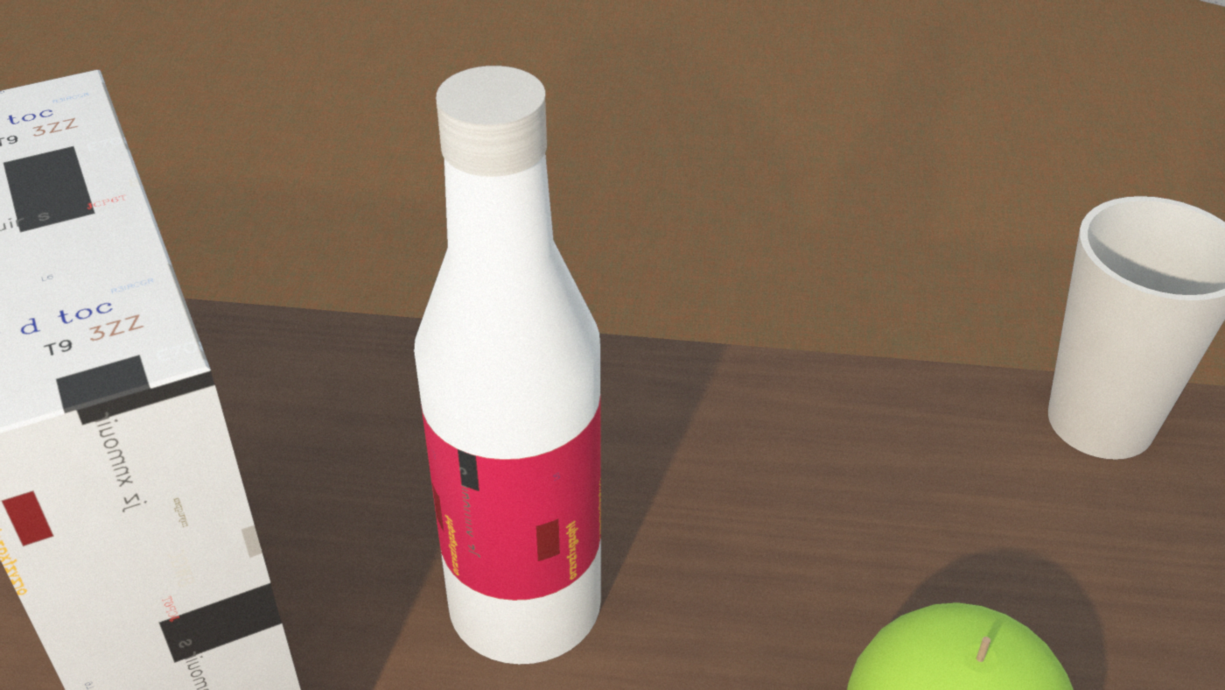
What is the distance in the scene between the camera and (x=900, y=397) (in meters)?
0.604

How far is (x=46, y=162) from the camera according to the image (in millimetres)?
388

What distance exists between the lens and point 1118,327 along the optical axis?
524mm

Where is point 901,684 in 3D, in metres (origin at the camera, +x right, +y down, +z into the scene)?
(0.092, 0.108, 0.421)

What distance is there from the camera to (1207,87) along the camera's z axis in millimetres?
2291

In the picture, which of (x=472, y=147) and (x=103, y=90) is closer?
(x=472, y=147)

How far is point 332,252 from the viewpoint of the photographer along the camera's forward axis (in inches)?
76.62

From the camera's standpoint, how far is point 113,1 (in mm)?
2496

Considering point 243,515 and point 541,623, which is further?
point 541,623

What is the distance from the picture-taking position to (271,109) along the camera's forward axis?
7.301 feet

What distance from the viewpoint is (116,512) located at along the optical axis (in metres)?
0.340

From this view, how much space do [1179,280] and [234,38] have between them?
6.974ft

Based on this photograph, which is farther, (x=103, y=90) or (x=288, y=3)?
(x=288, y=3)

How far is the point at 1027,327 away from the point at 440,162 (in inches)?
36.90

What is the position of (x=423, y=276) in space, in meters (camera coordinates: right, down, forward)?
(-0.274, -0.099, 1.907)

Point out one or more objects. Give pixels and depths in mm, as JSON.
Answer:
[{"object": "bottle", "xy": [509, 385], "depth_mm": 403}]

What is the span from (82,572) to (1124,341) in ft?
1.287

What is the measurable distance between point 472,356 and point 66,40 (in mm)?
2271
